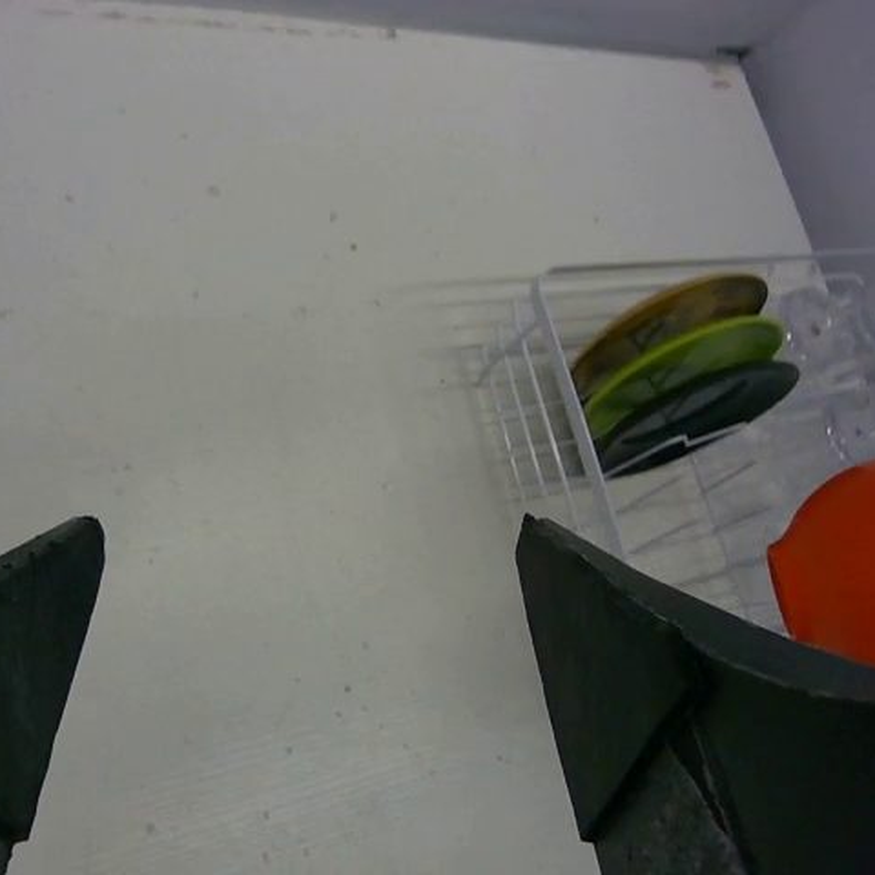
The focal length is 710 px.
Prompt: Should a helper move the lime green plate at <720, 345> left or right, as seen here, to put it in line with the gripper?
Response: left

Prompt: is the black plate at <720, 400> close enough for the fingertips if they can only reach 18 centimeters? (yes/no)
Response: no

